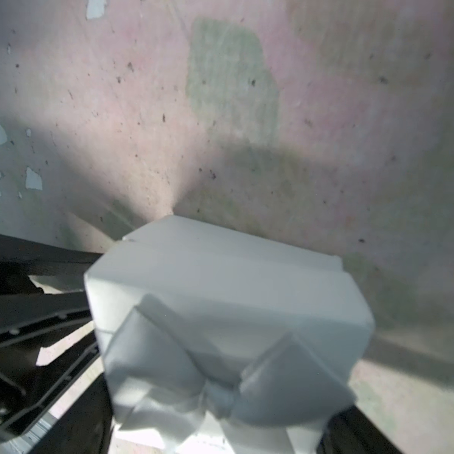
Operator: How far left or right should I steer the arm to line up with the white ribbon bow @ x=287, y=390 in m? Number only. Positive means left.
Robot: -0.021
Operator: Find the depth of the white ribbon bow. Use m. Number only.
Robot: 0.065
